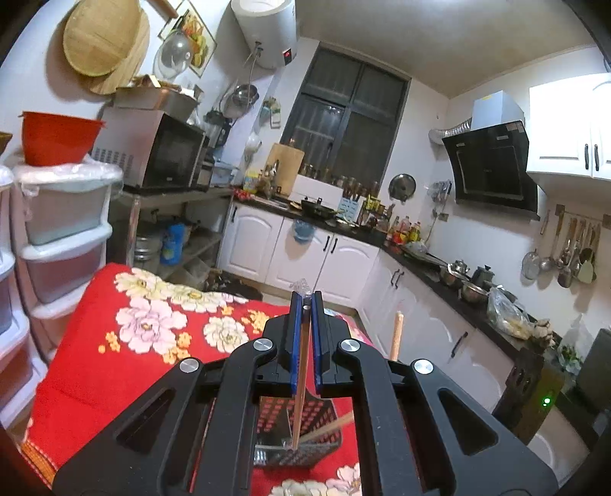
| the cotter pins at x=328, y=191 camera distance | Not visible. |
